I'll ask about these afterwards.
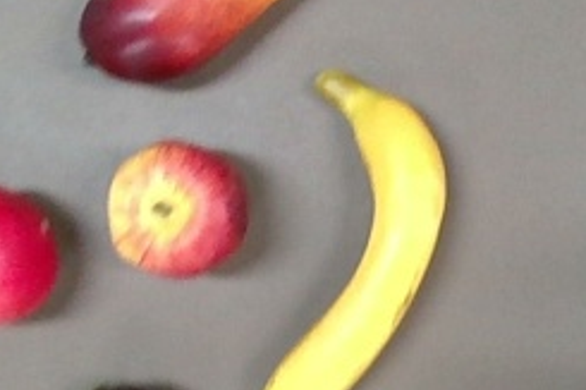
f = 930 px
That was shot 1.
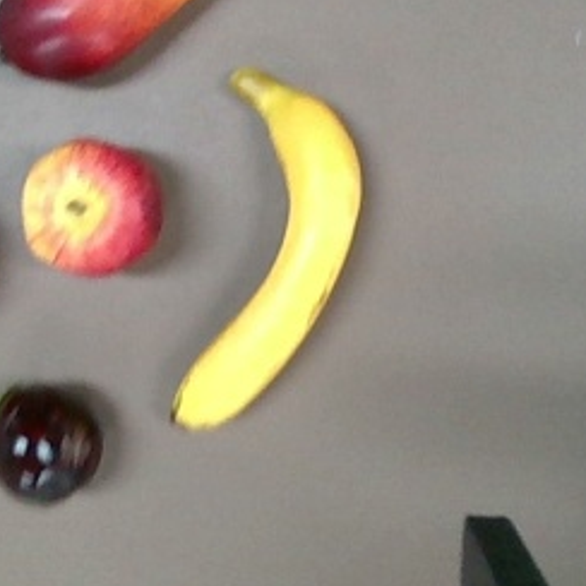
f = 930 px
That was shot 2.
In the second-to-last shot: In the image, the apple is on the left.
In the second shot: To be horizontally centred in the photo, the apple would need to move right.
